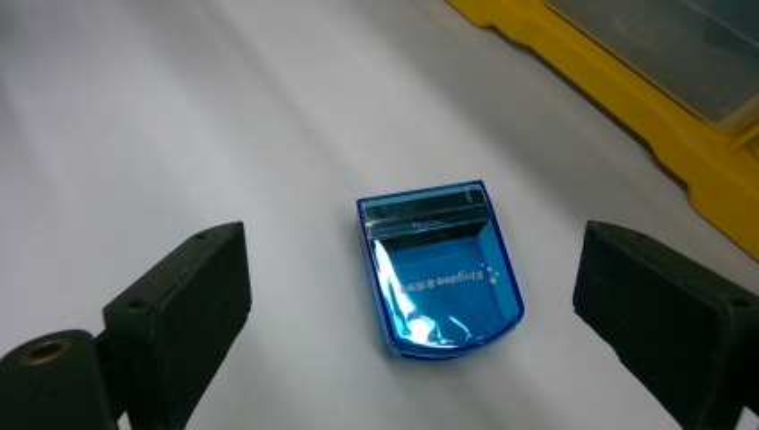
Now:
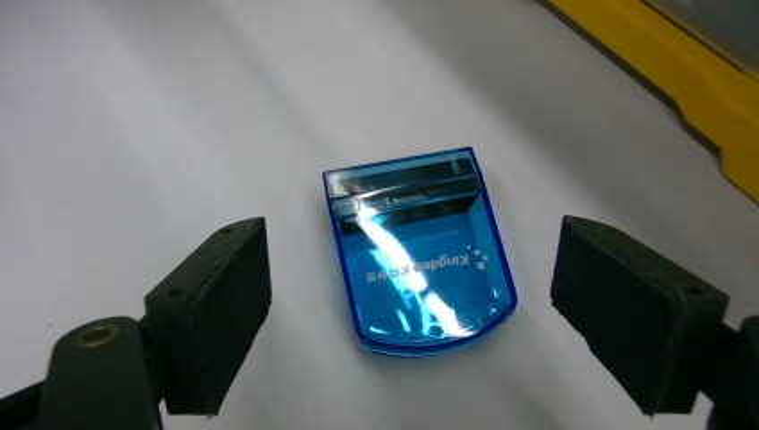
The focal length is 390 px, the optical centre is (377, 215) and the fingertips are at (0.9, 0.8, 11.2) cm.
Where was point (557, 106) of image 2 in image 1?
[551, 146]
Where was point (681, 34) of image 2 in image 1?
[651, 89]
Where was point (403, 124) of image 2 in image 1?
[420, 159]
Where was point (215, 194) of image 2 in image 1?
[255, 217]
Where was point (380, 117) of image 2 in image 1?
[400, 153]
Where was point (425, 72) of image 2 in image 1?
[437, 114]
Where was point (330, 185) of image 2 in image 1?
[363, 211]
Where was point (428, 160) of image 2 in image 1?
[446, 191]
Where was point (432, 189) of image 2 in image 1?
[449, 215]
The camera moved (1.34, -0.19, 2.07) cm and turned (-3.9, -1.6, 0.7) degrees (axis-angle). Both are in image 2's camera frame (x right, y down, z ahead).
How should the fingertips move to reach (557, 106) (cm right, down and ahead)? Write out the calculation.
Match in image 1: (551, 146)
Lens distortion: small
With the camera's turn undone = (551, 146) rotated by (3.9, 1.6, -0.7) degrees = (566, 115)
Shift in x = 566 - 557 = 9 px, too small to triangulate
Depth ≈ 15.9 cm
Right of the camera = (x - centre x) · depth / focal length = (557 - 377) · 15.9 / 390 = 7.3 cm
Down from the camera = (y - centre y) · depth / focal length = (106 - 215) · 15.9 / 390 = -4.4 cm
From the fingertips = (right, down, depth) - fingertips = (7.3, -4.4, 15.9) - (0.9, 0.8, 11.2) = (6.4, -5.2, 4.7) cm
Would the fingertips close on that exact spot? no
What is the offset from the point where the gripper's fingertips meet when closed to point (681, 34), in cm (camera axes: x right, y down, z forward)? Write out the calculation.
Match in image 1: (651, 89)
Lens distortion: small
With the camera's turn undone = (651, 89) rotated by (3.9, 1.6, -0.7) degrees = (673, 52)
Shift in y = 52 - 34 = 18 px
Pixels from centre = 52 - 215 = -163 px
Depth = (focal length · move down - pixels from centre · move ahead) / shift = (390 · (-0.19) - (-163) · 2.07) / 18 = (-74.1 - (-337.41)) / 18 = 263.31 / 18 = 14.6 cm
Right of the camera ≈ 11.5 cm
Down from the camera ≈ -6.9 cm
From the fingertips = (right, down, depth) - fingertips = (11.5, -6.9, 14.6) - (0.9, 0.8, 11.2) = (10.6, -7.7, 3.4) cm
Would the fingertips close on that exact spot? no
